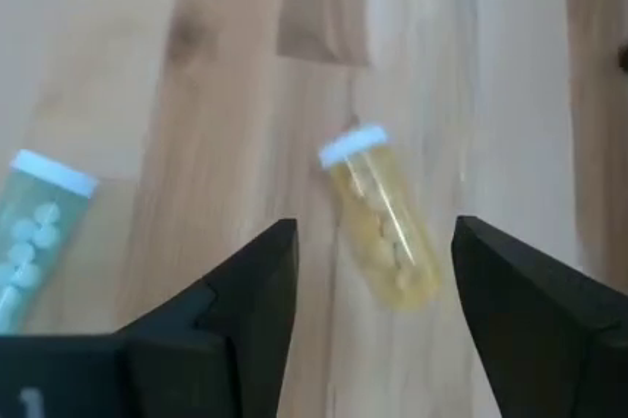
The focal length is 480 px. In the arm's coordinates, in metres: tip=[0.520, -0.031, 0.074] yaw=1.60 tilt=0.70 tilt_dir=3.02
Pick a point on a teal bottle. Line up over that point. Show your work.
Teal bottle: at (12, 240)
Going straight down, the gripper lands at: (332, 270)
Error right in the image ≈ -0.108 m
Error up in the image ≈ 0.006 m
Image right, in the arm's axes = (cos(yaw), sin(yaw)) = (cos(1.60), sin(1.60)) = (-0.029, 1.000)
Image up, in the arm's axes = (-sin(yaw), cos(yaw)) = (-1.000, -0.029)
Move = error right × image right + error up × image up = -0.108 × (-0.029, 1.000) + 0.006 × (-1.000, -0.029) = (-0.003, -0.108) m
Target = tip + move = (0.520, -0.031) + (-0.003, -0.108) = (0.517, -0.139) m
Distance to move = √((-0.003)² + (-0.108)²) = 0.108 m
Already lined up (within 0.02 m)? 0.108 ≥ 0.02, so no
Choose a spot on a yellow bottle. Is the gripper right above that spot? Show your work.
Yellow bottle: at (379, 227)
Going straight down, the gripper lands at: (332, 270)
Error right in the image ≈ 0.018 m
Error up in the image ≈ 0.016 m
Image right, in the arm's axes = (cos(yaw), sin(yaw)) = (cos(1.60), sin(1.60)) = (-0.029, 1.000)
Image up, in the arm's axes = (-sin(yaw), cos(yaw)) = (-1.000, -0.029)
Move = error right × image right + error up × image up = 0.018 × (-0.029, 1.000) + 0.016 × (-1.000, -0.029) = (-0.017, 0.018) m
Target = tip + move = (0.520, -0.031) + (-0.017, 0.018) = (0.503, -0.013) m
Distance to move = √((-0.017)² + 0.018²) = 0.025 m
Lined up (within 0.02 m)? 0.025 ≥ 0.02, so no
